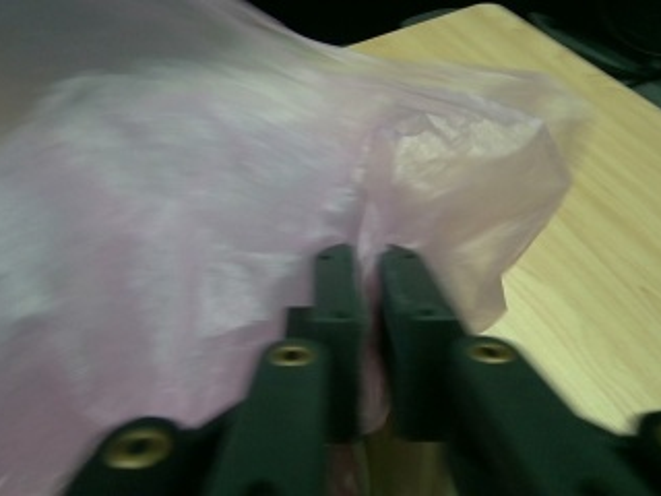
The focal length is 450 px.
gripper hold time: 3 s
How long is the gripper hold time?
3 seconds
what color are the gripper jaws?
black or very dark
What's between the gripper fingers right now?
thin crinkled plastic
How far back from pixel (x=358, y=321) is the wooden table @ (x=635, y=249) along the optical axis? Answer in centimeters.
It's 29.0 cm deeper.
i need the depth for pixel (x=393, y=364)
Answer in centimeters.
The depth is 8.0 cm.
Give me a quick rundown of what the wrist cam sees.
A dark two-fingered gripper is pinching a thin, crinkled sheet of translucent plastic that looks like a bag. Behind it is a light surface with wood grain, and the far background is dark. The image is a bit blurry.
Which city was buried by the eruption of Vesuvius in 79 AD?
Pompeii was buried by that eruption, along with nearby Herculaneum.
